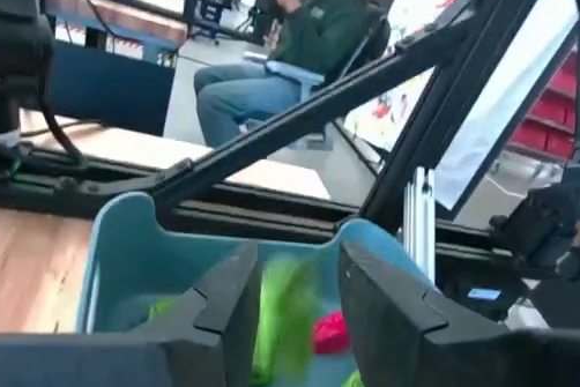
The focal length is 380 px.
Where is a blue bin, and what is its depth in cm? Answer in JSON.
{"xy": [149, 261], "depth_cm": 24.4}
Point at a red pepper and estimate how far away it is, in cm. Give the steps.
Location: (329, 326)
Endpoints: (328, 314), (332, 353)
Span in pixels = sqrt((332 - 328)^2 + (353 - 314)^2) = 39 px
Real span ≈ 2.7 cm
Depth = focal length * real span / span in pixels = 380 * 2.7 / 39 = 26.3 cm
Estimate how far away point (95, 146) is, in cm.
41.0
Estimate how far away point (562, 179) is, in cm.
42.7
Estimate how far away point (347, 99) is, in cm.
29.3
